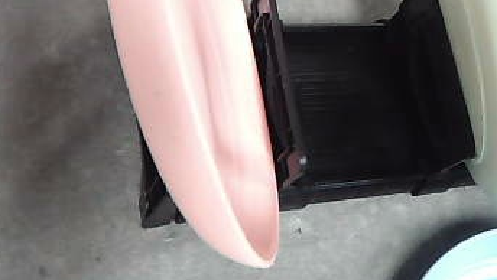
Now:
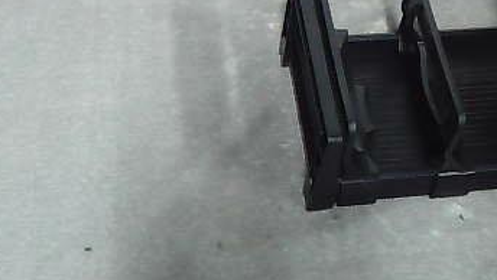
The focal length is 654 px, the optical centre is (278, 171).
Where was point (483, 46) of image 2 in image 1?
[335, 42]
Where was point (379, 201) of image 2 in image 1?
hidden
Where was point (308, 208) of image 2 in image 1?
[144, 225]
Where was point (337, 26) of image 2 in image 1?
hidden
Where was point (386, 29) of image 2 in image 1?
hidden
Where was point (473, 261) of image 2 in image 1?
[306, 278]
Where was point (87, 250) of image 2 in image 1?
out of view
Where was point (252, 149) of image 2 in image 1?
[81, 155]
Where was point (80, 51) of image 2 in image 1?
out of view
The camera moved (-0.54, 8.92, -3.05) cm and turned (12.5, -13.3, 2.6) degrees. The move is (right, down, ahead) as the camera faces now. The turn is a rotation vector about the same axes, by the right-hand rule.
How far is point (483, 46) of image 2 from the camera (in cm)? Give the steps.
Match in image 1: (335, 42)
Lens distortion: small
With the camera's turn undone = (335, 42) rotated by (-12.5, 13.3, -2.6) degrees = (489, 178)
Disparity in y = 178 - 46 = 132 px
Pixels from centre = 178 - 171 = 7 px
Depth = (focal length · move down - pixels from centre · move ahead) / disparity = (654 · 8.92 - 7 · (-3.05)) / 132 = (5833.68 - (-21.35)) / 132 = 5855.03 / 132 = 44.4 cm
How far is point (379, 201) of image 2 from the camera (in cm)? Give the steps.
Match in image 1: hidden, so can't triangulate
Depth by eye ≈ 39.5 cm
